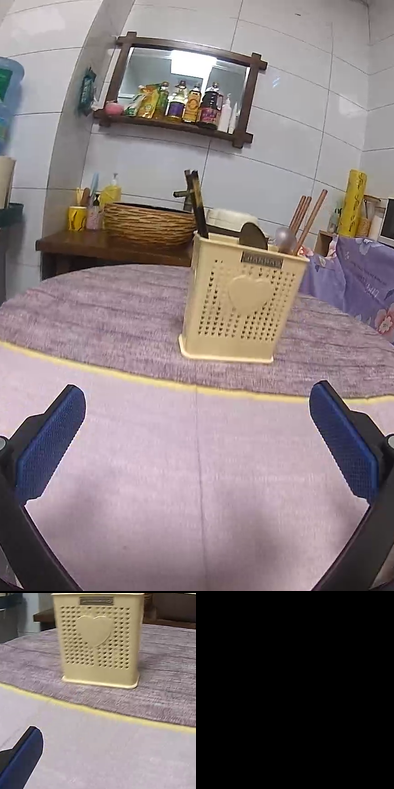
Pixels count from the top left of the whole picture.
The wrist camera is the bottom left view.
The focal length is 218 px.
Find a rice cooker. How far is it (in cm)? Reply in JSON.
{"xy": [177, 597], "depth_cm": 83.3}
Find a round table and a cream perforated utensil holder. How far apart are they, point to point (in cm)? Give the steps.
Round table: at (127, 777), depth ≈ 19.6 cm
Cream perforated utensil holder: at (100, 652), depth ≈ 34.2 cm
Offset in the image plane ≈ 14.0 cm
Depth offset = 34.2 - 19.6 = 14.6 cm
Total distance = √(offset in the image plane² + depth offset²) = √(14.0² + 14.6²) = 20.2 cm
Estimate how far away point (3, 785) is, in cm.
6.3
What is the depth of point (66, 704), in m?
0.313
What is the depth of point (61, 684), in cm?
36.6
